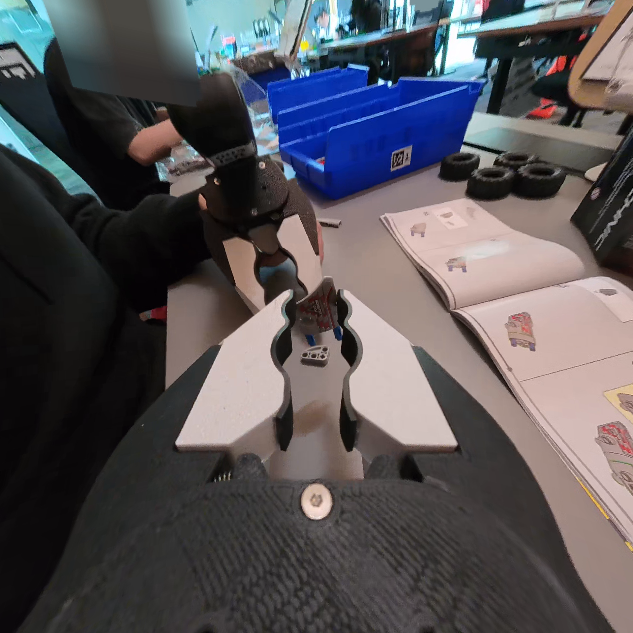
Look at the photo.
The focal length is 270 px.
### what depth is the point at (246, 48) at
4.207 meters

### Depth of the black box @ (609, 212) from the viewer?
0.252 meters

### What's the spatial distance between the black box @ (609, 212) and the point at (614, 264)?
0.051 meters

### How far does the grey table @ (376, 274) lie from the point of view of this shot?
0.300 meters

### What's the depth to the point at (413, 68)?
2.926 meters

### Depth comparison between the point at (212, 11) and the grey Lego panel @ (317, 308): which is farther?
the point at (212, 11)

